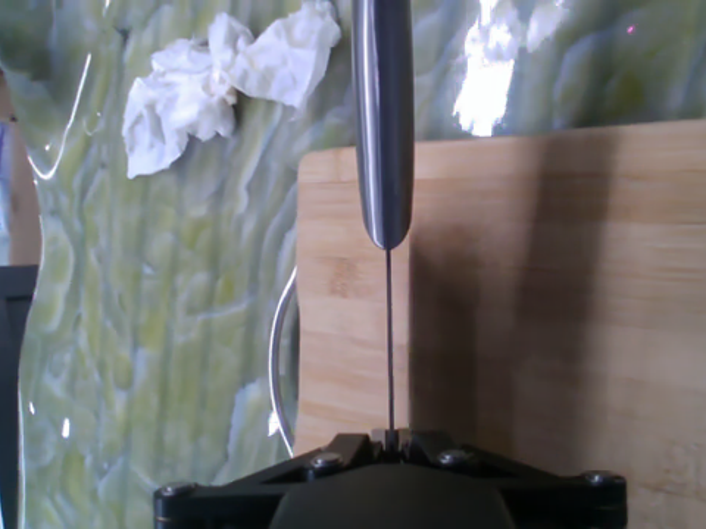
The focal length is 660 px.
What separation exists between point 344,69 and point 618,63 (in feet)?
0.50

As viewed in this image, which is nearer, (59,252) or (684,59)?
(684,59)

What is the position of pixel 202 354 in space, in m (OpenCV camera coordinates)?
(-0.101, 0.061, 0.457)

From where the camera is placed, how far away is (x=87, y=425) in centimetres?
55.4

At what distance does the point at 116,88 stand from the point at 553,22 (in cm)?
34.6

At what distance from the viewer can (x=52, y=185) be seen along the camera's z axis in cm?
57.3

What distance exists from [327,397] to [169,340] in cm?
16.9

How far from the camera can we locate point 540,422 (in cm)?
27.7

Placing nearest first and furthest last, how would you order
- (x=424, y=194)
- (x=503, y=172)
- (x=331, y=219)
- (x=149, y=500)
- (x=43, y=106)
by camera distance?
1. (x=503, y=172)
2. (x=424, y=194)
3. (x=331, y=219)
4. (x=149, y=500)
5. (x=43, y=106)

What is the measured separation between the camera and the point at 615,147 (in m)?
0.25

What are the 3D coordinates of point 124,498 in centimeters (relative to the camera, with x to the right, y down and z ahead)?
(-17.3, 17.8, 52.4)

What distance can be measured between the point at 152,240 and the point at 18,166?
50.31 inches

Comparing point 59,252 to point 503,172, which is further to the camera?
point 59,252

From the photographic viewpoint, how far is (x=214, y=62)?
1.379ft

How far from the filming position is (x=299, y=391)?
0.37m

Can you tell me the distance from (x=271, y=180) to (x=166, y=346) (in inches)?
6.11

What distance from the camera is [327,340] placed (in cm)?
35.8

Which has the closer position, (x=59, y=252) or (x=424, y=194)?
(x=424, y=194)

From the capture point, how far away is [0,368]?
32.03 inches

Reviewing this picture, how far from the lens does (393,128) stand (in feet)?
0.51

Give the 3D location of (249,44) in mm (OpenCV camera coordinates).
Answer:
(-62, -131, 402)

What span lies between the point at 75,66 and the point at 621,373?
466 millimetres

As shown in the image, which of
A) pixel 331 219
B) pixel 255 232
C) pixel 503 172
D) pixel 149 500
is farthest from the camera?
pixel 149 500
